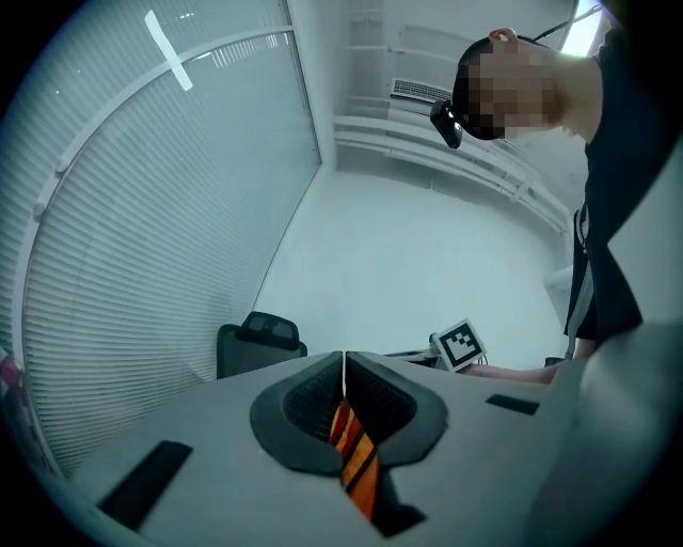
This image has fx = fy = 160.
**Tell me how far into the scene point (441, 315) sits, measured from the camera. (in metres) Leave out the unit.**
1.13

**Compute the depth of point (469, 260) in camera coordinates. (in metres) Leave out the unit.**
1.26

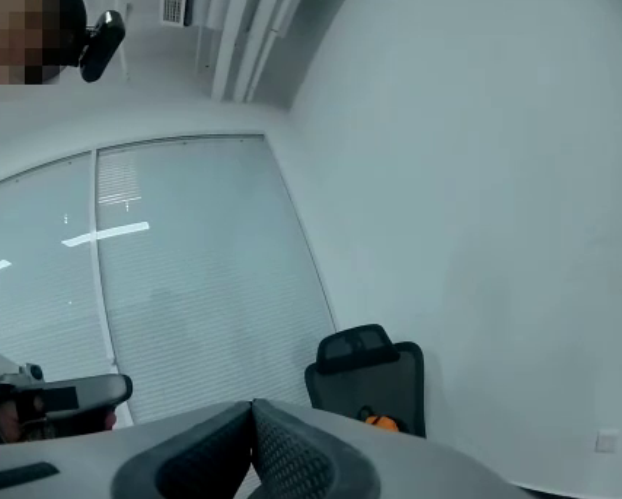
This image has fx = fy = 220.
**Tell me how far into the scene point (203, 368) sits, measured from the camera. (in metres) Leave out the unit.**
0.78

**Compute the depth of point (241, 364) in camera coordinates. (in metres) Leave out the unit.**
0.86

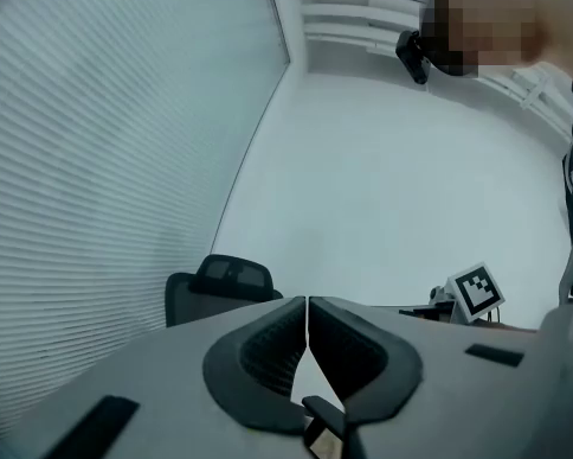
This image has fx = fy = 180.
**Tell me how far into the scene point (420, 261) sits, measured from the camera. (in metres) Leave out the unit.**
0.87

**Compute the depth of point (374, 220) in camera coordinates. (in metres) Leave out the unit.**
0.98

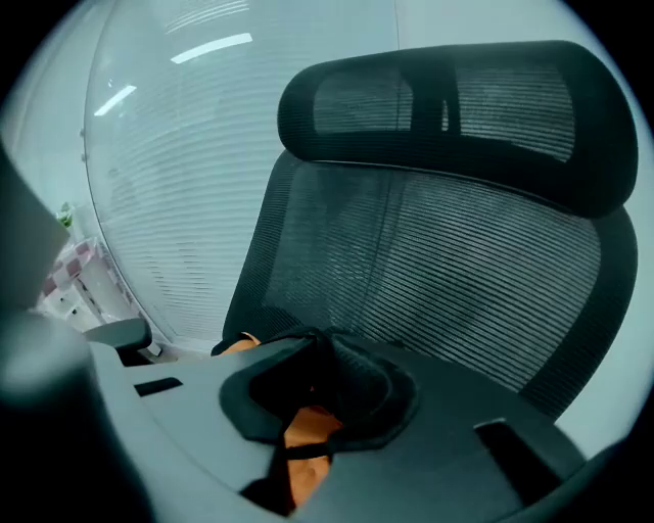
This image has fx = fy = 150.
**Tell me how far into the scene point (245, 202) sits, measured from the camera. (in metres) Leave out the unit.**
0.33

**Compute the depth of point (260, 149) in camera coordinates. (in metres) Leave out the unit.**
0.28

